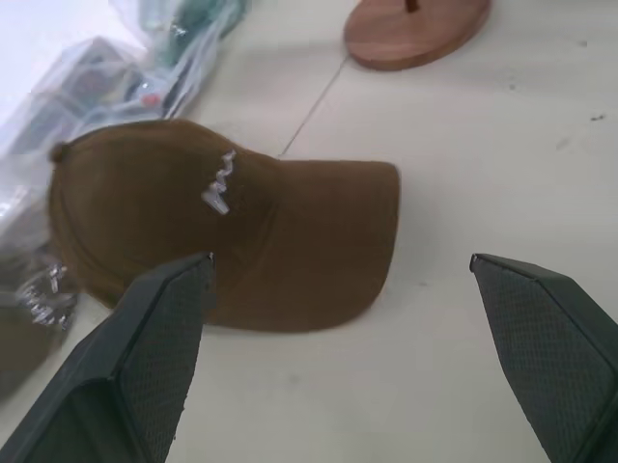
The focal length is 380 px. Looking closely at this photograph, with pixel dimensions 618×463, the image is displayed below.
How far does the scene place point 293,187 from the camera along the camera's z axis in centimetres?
26.6

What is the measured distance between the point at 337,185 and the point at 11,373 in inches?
13.37

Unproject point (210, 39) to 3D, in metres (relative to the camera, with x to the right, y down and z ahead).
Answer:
(-0.128, -0.253, 0.492)

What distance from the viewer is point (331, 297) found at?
0.252 meters

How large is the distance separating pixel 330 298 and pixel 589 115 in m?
0.212

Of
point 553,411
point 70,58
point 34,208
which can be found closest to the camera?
point 553,411

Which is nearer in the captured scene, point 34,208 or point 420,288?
point 420,288

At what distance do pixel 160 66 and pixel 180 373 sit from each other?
52.2 centimetres

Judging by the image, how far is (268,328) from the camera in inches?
10.61

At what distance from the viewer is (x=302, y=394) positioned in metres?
0.235

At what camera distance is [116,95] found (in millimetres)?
510

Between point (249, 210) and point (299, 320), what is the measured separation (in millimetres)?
82

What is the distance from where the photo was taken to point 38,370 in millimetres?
352

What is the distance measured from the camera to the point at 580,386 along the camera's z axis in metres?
0.063

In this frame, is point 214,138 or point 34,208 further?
point 34,208

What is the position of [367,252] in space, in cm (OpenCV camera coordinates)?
(3.8, 1.3, 25.5)

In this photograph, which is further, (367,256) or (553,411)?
(367,256)

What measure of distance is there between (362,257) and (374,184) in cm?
5.5

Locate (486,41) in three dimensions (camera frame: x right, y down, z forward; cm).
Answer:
(15.3, -16.6, 32.7)

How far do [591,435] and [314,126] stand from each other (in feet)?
1.092

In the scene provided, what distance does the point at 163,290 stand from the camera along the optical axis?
0.072 meters

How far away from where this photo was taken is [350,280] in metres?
0.252

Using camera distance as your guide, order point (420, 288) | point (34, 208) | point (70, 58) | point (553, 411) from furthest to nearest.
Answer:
point (70, 58) → point (34, 208) → point (420, 288) → point (553, 411)
